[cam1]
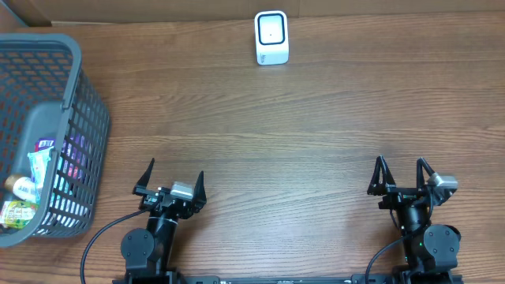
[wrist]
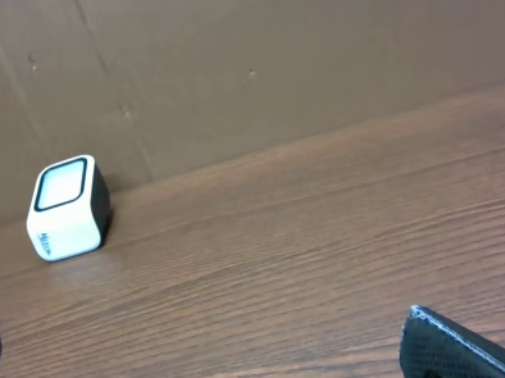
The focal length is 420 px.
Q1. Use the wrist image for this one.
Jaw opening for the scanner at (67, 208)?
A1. Around 0.110 m.

